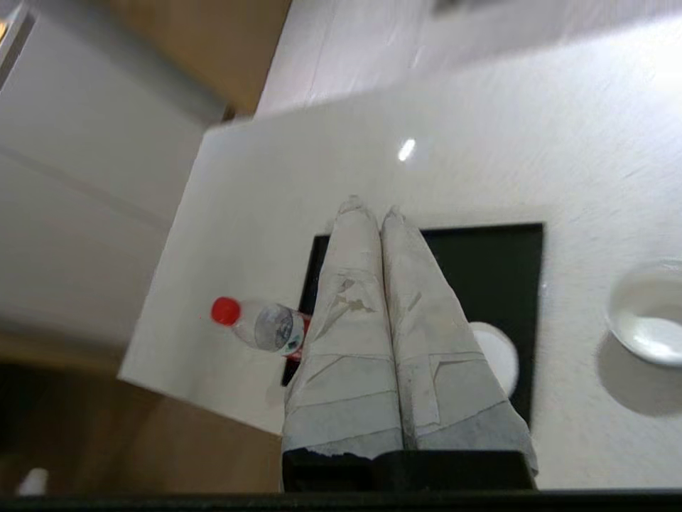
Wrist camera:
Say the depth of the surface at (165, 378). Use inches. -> 34.9
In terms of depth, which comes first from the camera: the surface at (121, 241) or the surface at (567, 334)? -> surface at (567, 334)
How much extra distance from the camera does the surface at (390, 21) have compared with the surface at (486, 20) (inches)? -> 13.3
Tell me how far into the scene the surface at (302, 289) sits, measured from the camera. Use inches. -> 30.3
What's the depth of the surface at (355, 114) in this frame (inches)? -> 34.0
